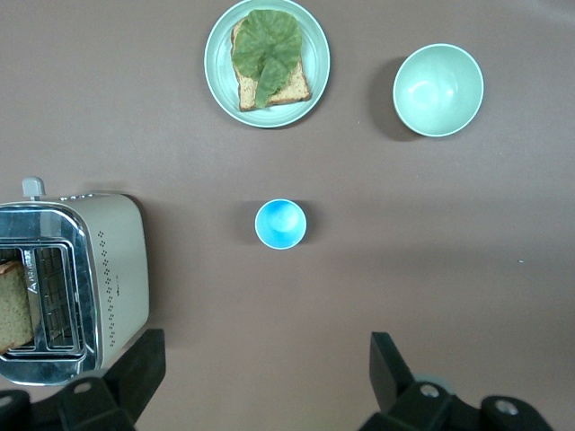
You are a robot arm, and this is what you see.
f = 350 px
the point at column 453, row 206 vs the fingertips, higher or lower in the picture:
higher
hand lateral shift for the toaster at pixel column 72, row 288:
left: 27.7 centimeters
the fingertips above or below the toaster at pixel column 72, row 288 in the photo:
below
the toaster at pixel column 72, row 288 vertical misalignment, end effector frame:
down: 5.4 centimeters
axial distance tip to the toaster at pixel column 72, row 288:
28.6 centimeters
